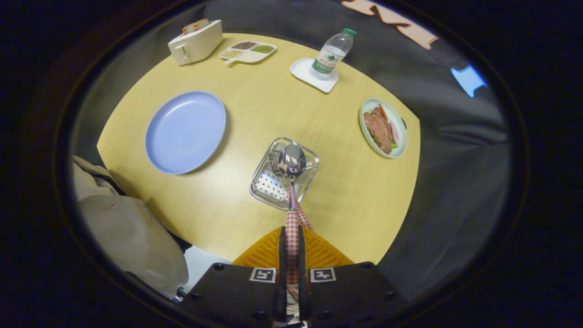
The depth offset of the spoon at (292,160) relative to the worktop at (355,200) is -14.6 centimeters.
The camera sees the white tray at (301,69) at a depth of 33.9 centimeters.
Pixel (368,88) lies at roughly 39.4 centimeters from the camera.
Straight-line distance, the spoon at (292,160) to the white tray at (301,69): 35.7 centimeters.
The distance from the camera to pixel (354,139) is 35.2 centimeters.
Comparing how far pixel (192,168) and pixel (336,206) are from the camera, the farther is pixel (336,206).
